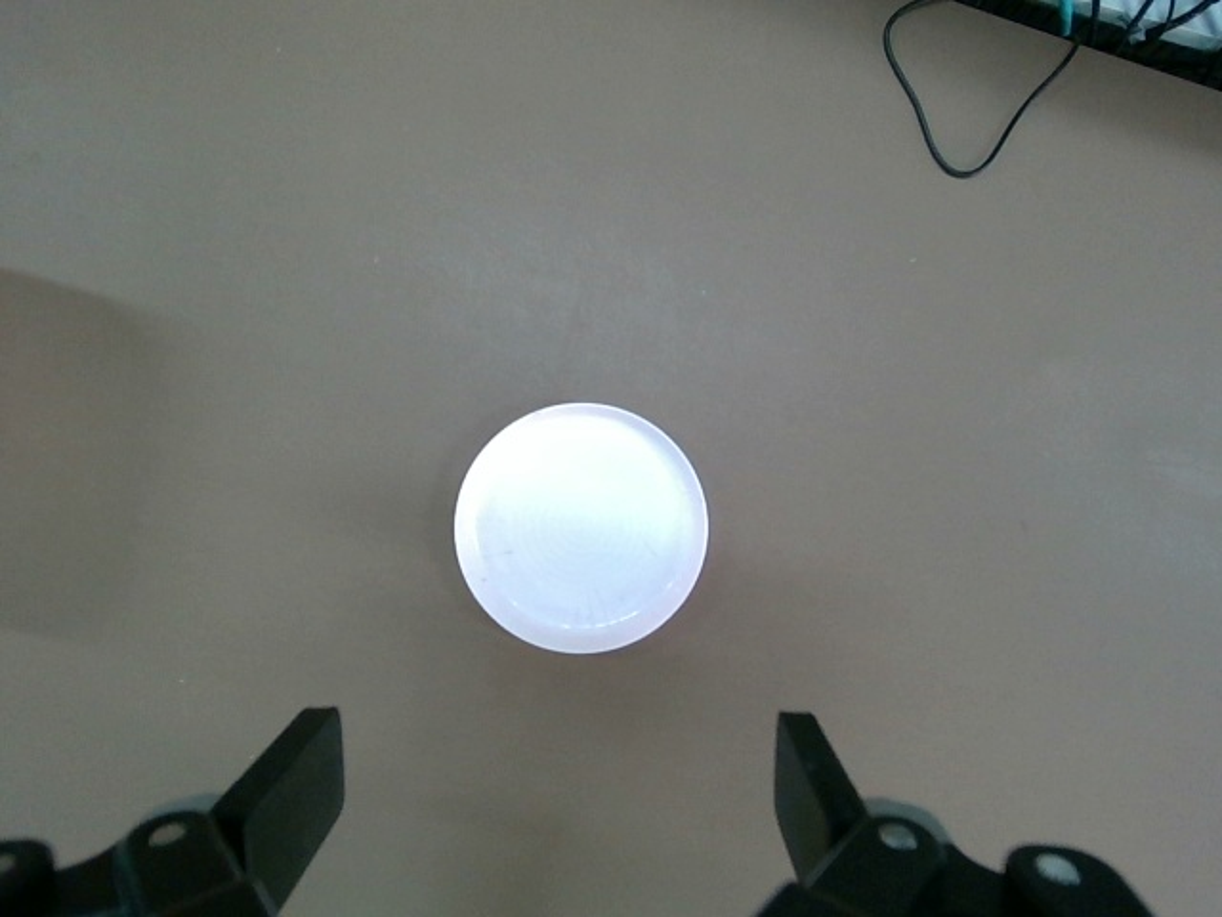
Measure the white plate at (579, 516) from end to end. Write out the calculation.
Real span: about 18.6 cm
Endpoints: (455, 528), (707, 528)
Apparent span = 707 - 455 = 252 px
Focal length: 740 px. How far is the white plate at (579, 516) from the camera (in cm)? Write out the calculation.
Distance from the camera = focal length * real span / apparent span = 740 * 18.6 / 252 = 54.6 cm
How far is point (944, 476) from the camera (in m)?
0.56
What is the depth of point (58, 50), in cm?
51.9
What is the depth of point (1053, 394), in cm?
55.9
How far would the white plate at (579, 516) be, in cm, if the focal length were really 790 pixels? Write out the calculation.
Distance from the camera = focal length * real span / apparent span = 790 * 18.6 / 252 = 58.3 cm
